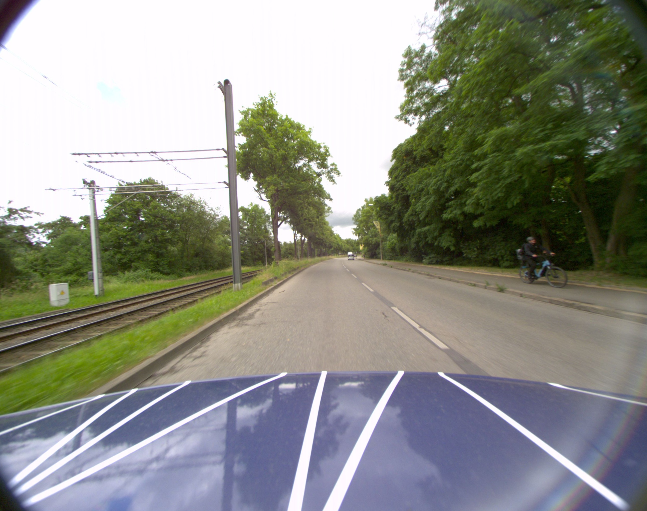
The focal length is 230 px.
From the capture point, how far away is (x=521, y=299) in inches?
293

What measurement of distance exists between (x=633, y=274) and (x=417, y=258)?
23249 millimetres

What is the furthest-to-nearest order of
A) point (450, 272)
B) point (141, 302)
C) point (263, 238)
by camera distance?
point (263, 238) > point (450, 272) > point (141, 302)

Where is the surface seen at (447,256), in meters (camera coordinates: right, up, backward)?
(12.05, 0.14, -22.24)

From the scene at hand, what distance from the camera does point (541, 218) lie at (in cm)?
1099

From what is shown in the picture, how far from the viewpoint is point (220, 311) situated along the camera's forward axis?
6.88 metres

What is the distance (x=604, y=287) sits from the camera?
7.54m

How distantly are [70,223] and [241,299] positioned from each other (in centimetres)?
2816

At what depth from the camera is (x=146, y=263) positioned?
2308cm

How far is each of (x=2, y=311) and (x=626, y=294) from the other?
2400 cm

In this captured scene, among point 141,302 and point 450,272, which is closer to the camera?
point 141,302

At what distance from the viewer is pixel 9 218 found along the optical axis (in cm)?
1364

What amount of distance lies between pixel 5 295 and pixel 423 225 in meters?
30.6

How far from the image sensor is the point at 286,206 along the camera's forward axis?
2292cm

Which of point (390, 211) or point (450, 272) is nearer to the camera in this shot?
point (450, 272)

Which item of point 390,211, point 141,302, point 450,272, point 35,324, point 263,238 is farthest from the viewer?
point 263,238

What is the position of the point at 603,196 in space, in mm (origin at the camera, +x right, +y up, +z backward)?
(11180, 2452, -9098)

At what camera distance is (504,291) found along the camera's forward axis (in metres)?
8.10

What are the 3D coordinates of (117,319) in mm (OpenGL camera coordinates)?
(-7828, -2331, -8579)

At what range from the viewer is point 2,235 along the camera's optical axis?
13762 millimetres

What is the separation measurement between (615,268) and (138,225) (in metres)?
32.9

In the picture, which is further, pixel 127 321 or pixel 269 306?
pixel 127 321

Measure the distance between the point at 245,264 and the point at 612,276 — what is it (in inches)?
1915
